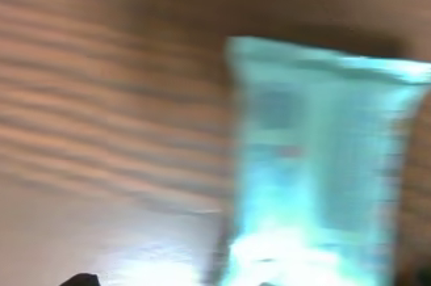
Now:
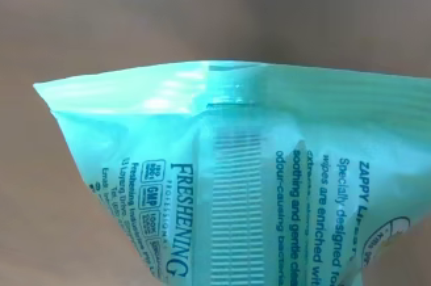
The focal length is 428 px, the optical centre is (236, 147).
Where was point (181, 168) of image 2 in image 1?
moved
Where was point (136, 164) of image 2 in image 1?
moved
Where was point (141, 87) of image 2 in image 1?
moved
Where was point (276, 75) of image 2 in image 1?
moved
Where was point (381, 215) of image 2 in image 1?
moved
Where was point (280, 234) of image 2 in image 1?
moved
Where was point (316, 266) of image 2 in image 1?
moved
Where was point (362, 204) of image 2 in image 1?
moved
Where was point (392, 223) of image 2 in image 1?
moved
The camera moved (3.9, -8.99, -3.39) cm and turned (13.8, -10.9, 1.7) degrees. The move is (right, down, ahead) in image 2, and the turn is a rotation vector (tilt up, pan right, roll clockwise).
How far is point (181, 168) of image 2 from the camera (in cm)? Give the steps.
Match in image 1: it moved, so can't triangulate
Depth by eye ≈ 7.6 cm
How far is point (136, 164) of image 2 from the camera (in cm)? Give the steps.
Match in image 1: it moved, so can't triangulate
Depth by eye ≈ 7.8 cm
